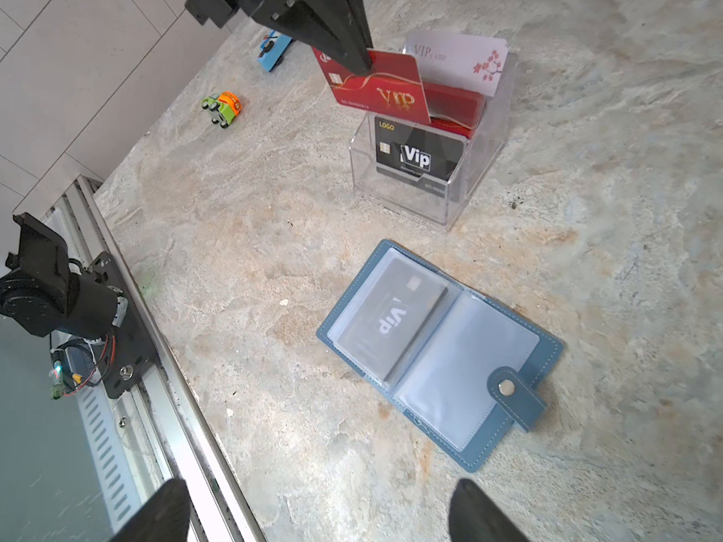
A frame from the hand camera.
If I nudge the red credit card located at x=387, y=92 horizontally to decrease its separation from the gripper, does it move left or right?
Left
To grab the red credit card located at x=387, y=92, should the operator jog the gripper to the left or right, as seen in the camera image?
Right
